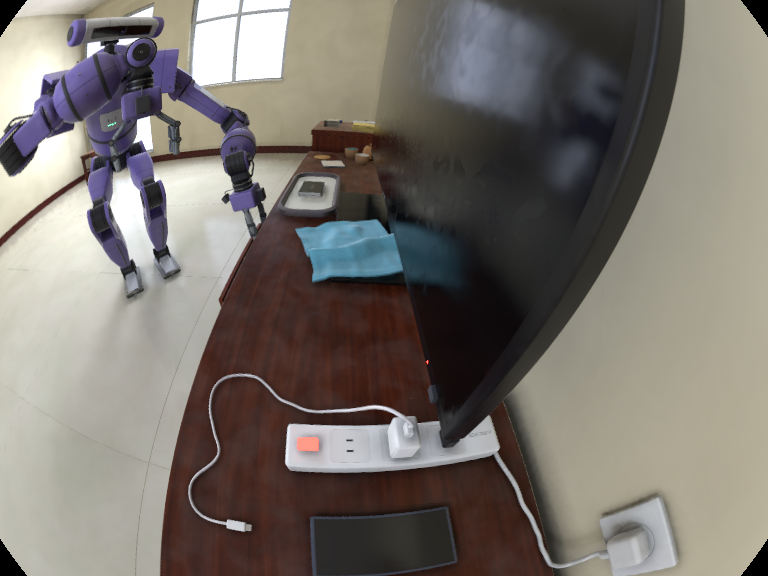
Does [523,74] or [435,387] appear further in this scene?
[435,387]

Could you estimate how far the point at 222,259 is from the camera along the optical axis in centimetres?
114.7

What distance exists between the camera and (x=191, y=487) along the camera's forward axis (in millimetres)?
200

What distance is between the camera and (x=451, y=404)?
0.219 meters

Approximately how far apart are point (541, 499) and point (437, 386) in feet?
0.841

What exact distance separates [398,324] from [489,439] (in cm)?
23.6

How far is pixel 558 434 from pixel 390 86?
859 millimetres

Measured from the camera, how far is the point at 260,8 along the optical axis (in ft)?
5.309

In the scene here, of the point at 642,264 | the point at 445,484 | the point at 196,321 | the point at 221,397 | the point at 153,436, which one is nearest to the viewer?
the point at 642,264

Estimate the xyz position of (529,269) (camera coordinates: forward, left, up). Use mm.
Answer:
(133, -78, 10)

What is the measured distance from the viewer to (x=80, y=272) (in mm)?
875

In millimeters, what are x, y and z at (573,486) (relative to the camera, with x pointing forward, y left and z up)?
(215, -227, -238)

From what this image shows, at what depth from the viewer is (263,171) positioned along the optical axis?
2176mm

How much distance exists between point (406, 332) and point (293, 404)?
21.3 cm

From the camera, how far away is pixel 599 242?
92mm

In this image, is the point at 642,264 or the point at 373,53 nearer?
the point at 642,264

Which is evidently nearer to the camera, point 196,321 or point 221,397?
point 221,397

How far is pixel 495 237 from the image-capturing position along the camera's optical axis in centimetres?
16.9

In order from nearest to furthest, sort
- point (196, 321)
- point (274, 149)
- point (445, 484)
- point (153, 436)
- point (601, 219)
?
1. point (601, 219)
2. point (445, 484)
3. point (153, 436)
4. point (196, 321)
5. point (274, 149)

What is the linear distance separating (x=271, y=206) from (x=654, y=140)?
1832 mm

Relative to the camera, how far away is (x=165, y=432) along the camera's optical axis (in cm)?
52.9

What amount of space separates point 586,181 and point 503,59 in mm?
124

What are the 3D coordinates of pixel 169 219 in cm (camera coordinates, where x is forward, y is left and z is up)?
(137.8, 139.1, 44.4)
